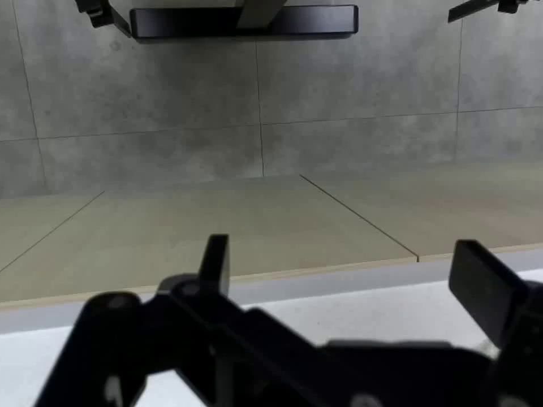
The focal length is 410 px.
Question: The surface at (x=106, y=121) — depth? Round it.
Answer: 116 centimeters

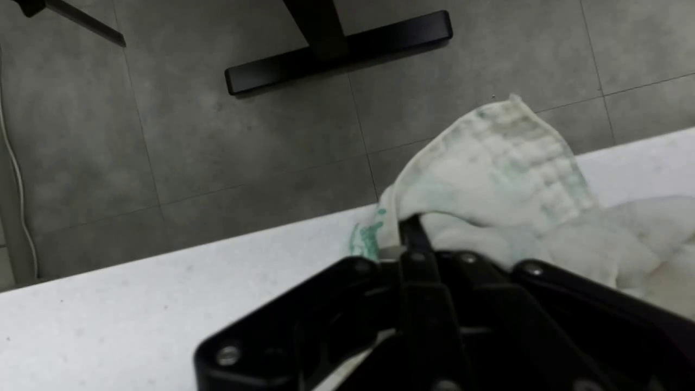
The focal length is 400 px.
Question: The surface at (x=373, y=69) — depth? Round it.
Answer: 110 centimeters

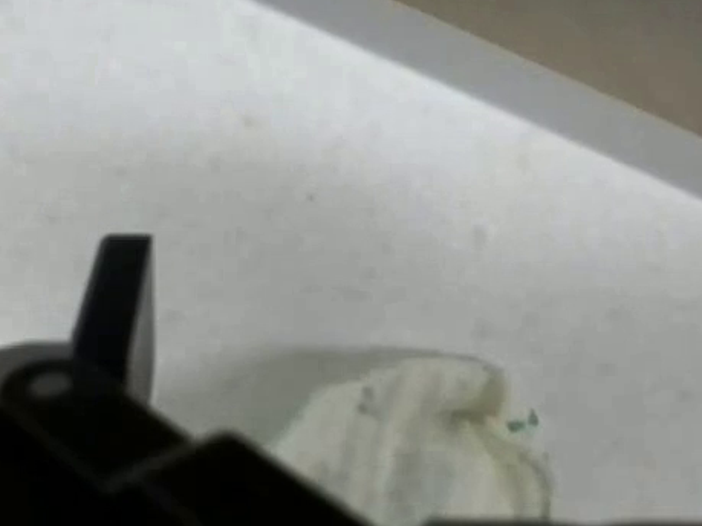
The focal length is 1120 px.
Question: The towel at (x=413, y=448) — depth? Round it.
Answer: 27 centimeters

